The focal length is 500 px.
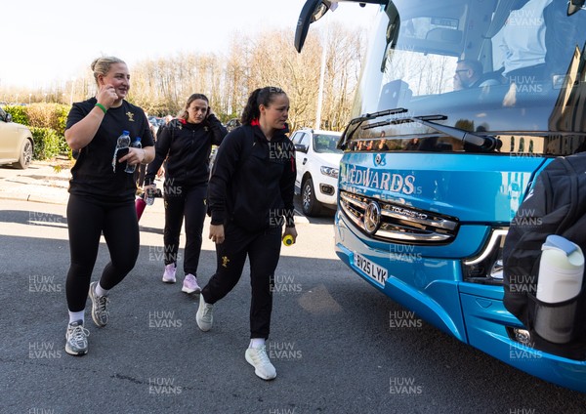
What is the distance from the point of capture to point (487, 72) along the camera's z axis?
117 inches

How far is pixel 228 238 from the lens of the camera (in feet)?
10.6

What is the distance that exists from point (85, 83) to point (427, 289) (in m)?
53.0

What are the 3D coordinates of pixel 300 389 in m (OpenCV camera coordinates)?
(0.04, 1.09, 2.96)

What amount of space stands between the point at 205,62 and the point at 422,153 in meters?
70.3

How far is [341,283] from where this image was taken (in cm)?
531

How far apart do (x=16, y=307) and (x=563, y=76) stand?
4.11 meters

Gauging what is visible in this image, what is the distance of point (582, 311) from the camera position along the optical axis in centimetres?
151

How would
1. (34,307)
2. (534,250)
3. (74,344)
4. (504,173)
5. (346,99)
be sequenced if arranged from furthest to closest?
(346,99)
(34,307)
(74,344)
(504,173)
(534,250)

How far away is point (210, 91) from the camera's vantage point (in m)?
60.3

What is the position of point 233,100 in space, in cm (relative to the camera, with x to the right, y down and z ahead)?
(-570, -1032, 4781)

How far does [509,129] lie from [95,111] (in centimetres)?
235

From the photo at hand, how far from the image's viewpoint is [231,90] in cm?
4850

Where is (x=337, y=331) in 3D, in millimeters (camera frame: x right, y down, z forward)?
(350, 981, 3906)

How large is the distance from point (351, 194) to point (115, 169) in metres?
1.80

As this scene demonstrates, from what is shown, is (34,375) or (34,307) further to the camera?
(34,307)

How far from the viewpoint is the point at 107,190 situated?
3.18 meters

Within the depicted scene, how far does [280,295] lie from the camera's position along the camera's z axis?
185 inches

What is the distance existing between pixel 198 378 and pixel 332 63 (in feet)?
96.3

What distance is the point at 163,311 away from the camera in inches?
160

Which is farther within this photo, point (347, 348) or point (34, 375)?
point (347, 348)

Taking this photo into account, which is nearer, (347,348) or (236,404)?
(236,404)

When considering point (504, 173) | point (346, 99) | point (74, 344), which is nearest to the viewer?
point (504, 173)
